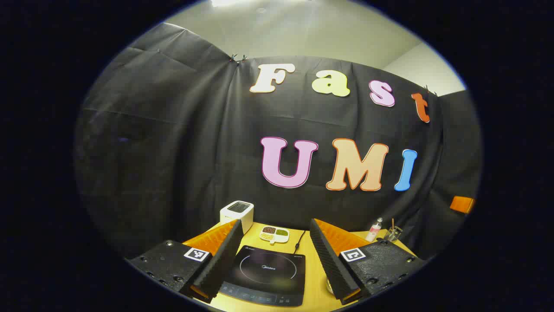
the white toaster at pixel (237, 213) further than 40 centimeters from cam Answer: yes
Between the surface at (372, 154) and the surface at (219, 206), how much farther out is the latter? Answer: About 14.3 centimeters.
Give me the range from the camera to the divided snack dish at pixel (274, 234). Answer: Somewhere near 62.8 centimeters.
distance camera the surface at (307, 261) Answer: Looks like 42.6 centimeters.
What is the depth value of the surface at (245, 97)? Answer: It's 73.7 centimeters away.
